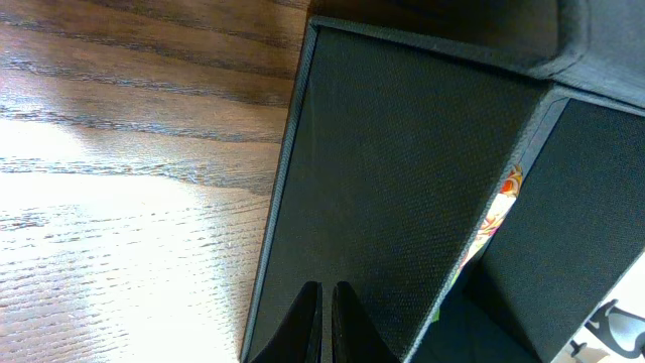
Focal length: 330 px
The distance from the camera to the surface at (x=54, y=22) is 8.0cm.
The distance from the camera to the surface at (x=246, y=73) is 10.8cm.
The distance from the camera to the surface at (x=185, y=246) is 12.9cm.
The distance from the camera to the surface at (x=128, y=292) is 12.7cm.
